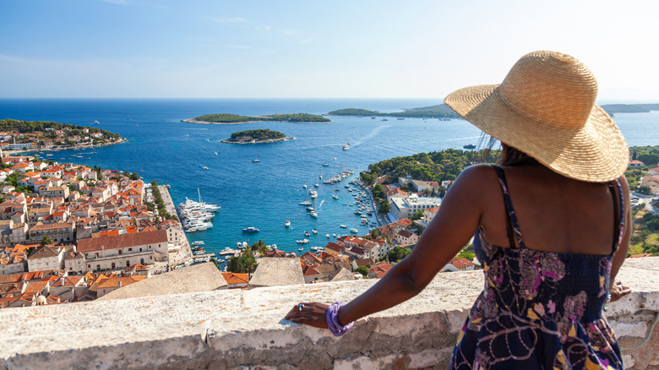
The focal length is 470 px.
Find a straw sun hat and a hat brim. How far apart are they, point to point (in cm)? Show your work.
Straw sun hat: pixel (549, 116), depth ~ 108.7 cm
Hat brim: pixel (547, 140), depth ~ 107.3 cm
Gap across the image ~ 5.6 cm
Depth gap = 108.7 - 107.3 = 1.4 cm
Straight-line distance = sqrt(gap across the image**2 + depth gap**2) = sqrt(5.6**2 + 1.4**2) = 5.8 cm
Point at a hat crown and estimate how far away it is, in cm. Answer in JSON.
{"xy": [551, 89], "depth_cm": 106.7}
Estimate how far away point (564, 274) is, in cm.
104.2
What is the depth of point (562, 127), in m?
1.093
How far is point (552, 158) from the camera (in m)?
1.035
